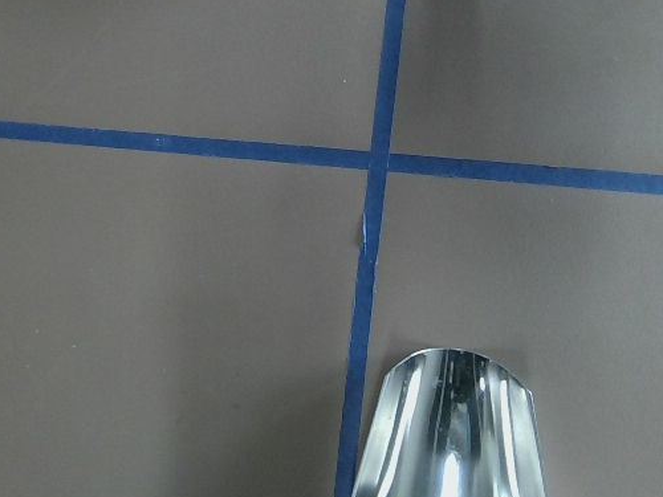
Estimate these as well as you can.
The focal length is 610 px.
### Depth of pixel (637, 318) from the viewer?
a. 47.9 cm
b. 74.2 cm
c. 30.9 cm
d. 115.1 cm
c

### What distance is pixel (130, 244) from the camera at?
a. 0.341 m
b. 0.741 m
a

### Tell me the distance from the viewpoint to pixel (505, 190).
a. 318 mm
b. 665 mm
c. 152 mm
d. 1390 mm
a

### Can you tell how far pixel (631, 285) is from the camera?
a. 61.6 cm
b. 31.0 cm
b

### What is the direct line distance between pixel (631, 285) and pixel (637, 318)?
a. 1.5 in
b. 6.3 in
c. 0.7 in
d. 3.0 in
c

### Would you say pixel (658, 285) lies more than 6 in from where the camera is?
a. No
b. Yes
b

